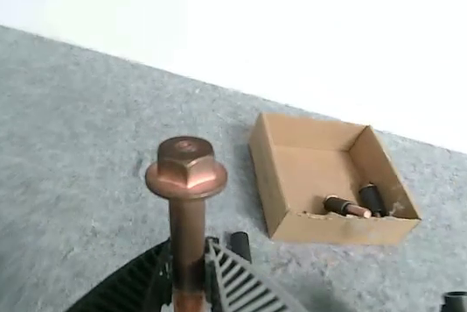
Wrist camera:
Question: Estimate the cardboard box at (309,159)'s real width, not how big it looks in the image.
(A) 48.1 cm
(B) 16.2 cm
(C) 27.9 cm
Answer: B

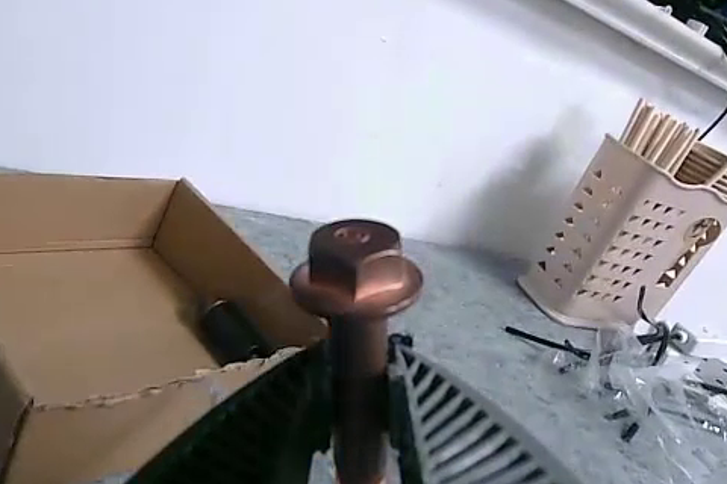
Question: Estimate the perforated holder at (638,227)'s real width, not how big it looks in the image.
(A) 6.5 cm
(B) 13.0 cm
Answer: B

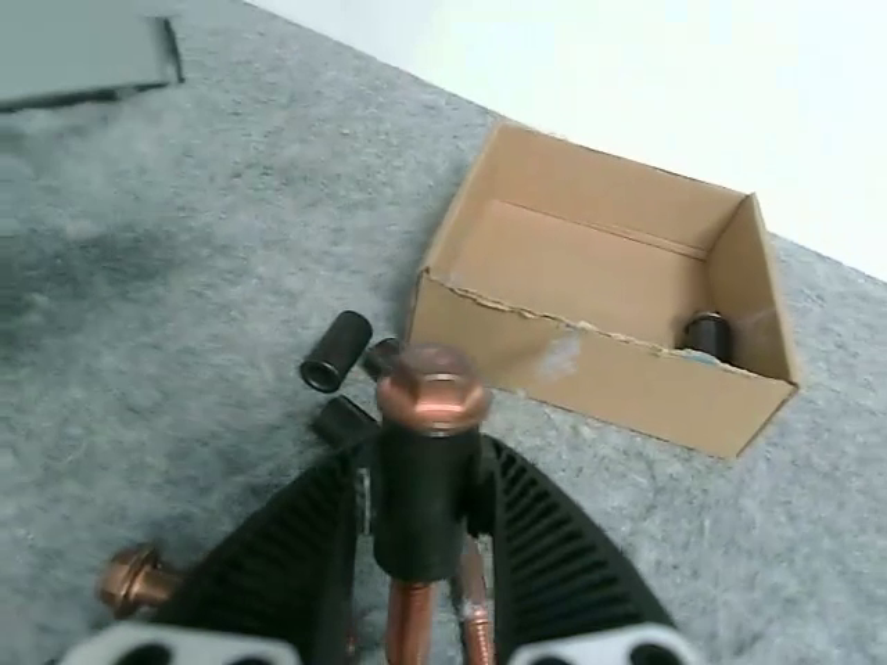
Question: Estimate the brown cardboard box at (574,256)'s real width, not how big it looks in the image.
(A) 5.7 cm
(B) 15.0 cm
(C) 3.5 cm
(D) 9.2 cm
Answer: B

